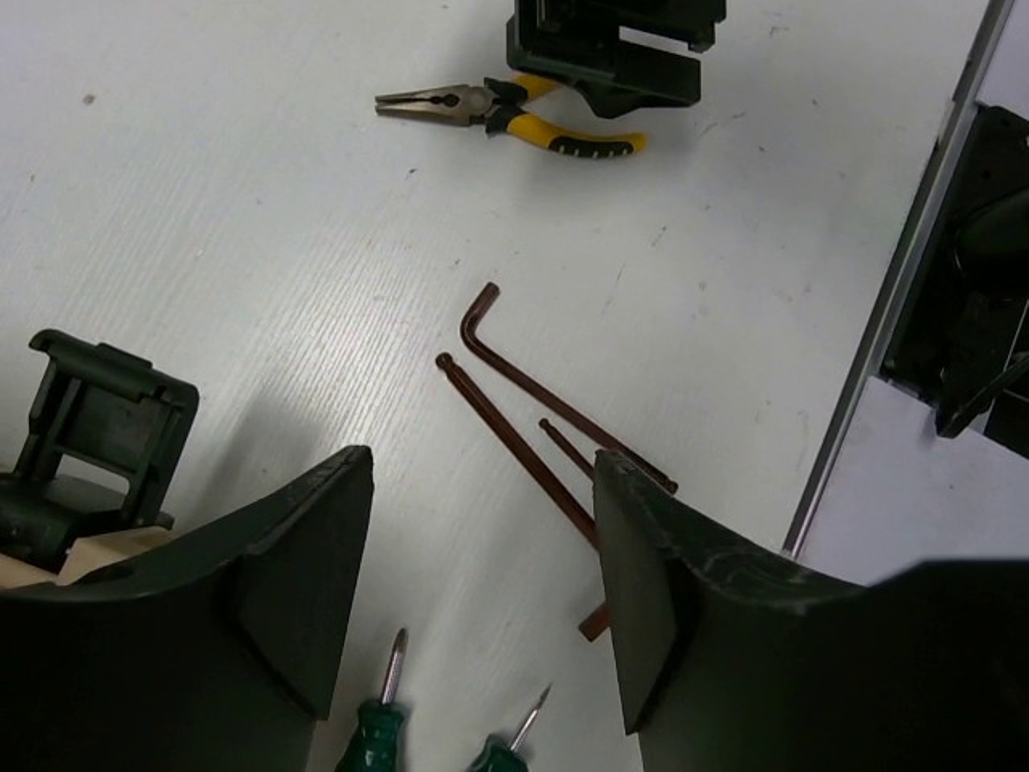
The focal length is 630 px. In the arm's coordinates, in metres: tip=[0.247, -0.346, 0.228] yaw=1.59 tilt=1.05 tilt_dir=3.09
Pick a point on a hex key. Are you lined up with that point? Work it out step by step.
Hex key: pixel (470, 325)
Going straight down, the gripper lands at: (451, 480)
Error right in the picture ≈ 0.009 m
Error up in the picture ≈ 0.089 m
Picture right, in the arm's axes = (cos(yaw), sin(yaw)) = (cos(1.59), sin(1.59)) = (-0.019, 1.000)
Picture up, in the arm's axes = (-sin(yaw), cos(yaw)) = (-1.000, -0.019)
Move = error right × picture right + error up × picture up = 0.009 × (-0.019, 1.000) + 0.089 × (-1.000, -0.019) = (-0.089, 0.007) m
Goal = tip + move = (0.247, -0.346) + (-0.089, 0.007) = (0.158, -0.339) m
Distance to move = √((-0.089)² + 0.007²) = 0.089 m
Lined up (within 0.02 m)? 0.089 ≥ 0.02, so no
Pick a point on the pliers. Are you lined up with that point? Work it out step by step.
Pliers: pixel (494, 103)
Going straight down, the gripper lands at: (451, 480)
Error right in the picture ≈ 0.021 m
Error up in the picture ≈ 0.222 m
Picture right, in the arm's axes = (cos(yaw), sin(yaw)) = (cos(1.59), sin(1.59)) = (-0.019, 1.000)
Picture up, in the arm's axes = (-sin(yaw), cos(yaw)) = (-1.000, -0.019)
Move = error right × picture right + error up × picture up = 0.021 × (-0.019, 1.000) + 0.222 × (-1.000, -0.019) = (-0.222, 0.017) m
Goal = tip + move = (0.247, -0.346) + (-0.222, 0.017) = (0.025, -0.329) m
Distance to move = √((-0.222)² + 0.017²) = 0.223 m
Lined up (within 0.02 m)? 0.223 ≥ 0.02, so no
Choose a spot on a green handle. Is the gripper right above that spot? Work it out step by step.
Green handle: pixel (377, 739)
Going straight down, the gripper lands at: (451, 480)
Error right in the picture ≈ -0.037 m
Error up in the picture ≈ -0.130 m
Picture right, in the arm's axes = (cos(yaw), sin(yaw)) = (cos(1.59), sin(1.59)) = (-0.019, 1.000)
Picture up, in the arm's axes = (-sin(yaw), cos(yaw)) = (-1.000, -0.019)
Move = error right × picture right + error up × picture up = -0.037 × (-0.019, 1.000) + (-0.130) × (-1.000, -0.019) = (0.131, -0.035) m
Goal = tip + move = (0.247, -0.346) + (0.131, -0.035) = (0.378, -0.381) m
Distance to move = √(0.131² + (-0.035)²) = 0.136 m
Lined up (within 0.02 m)? 0.136 ≥ 0.02, so no
